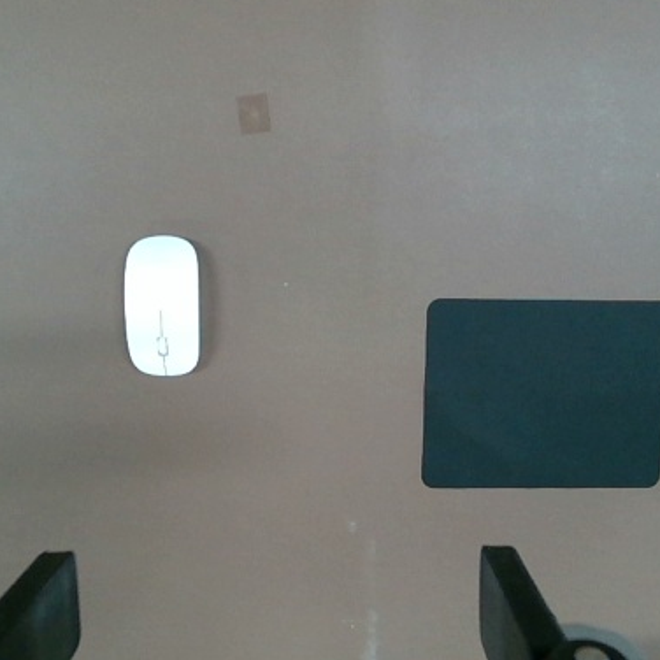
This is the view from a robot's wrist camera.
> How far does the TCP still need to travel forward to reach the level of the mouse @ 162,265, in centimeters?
37.5 centimeters
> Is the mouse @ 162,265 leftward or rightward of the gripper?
Left
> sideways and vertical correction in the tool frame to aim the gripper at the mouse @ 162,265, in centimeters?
Left 11.8 centimeters and up 6.0 centimeters
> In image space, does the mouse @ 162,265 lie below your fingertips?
No
